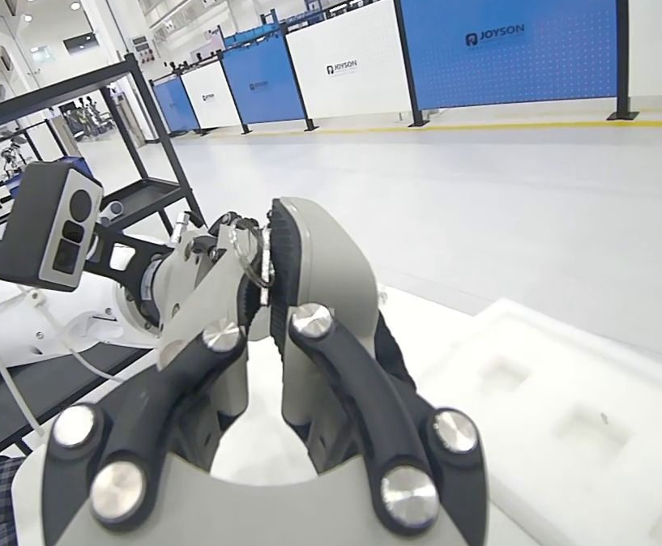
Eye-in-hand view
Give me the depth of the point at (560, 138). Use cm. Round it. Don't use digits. Two hundred fifty-seven centimetres.
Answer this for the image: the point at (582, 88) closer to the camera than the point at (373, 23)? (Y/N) Y.
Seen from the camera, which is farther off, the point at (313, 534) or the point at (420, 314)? The point at (420, 314).
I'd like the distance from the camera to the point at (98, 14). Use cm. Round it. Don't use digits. Three hundred two centimetres.
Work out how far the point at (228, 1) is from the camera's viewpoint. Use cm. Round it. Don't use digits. Five hundred forty-six centimetres.
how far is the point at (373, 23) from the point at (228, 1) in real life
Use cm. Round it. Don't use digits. Three hundred thirty-nine centimetres.
